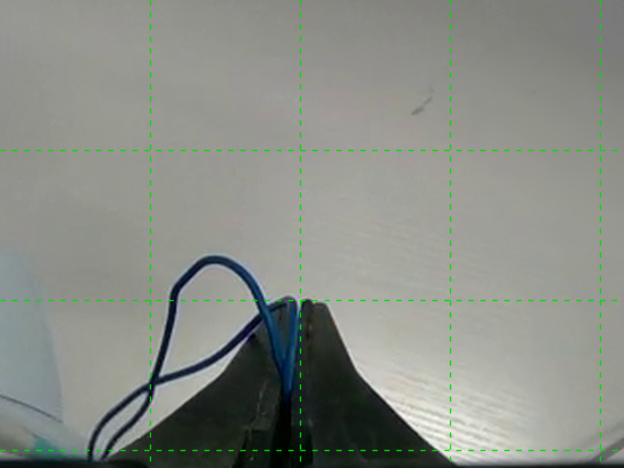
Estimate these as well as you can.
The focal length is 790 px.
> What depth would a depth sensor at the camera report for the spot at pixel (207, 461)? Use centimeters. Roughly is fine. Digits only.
8
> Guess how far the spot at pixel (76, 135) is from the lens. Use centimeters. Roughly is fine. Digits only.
43
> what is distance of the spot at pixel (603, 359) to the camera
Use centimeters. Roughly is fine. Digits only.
43
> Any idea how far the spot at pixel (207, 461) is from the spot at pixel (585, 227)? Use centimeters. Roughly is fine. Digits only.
43
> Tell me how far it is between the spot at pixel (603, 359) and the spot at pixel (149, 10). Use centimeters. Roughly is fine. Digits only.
33
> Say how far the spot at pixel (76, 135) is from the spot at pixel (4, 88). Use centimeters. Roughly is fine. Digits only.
5
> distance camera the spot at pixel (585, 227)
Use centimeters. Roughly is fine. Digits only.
47
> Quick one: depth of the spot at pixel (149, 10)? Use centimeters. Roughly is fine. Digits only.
47
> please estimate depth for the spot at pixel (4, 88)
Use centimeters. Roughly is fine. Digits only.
43
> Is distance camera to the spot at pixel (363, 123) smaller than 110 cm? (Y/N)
Y
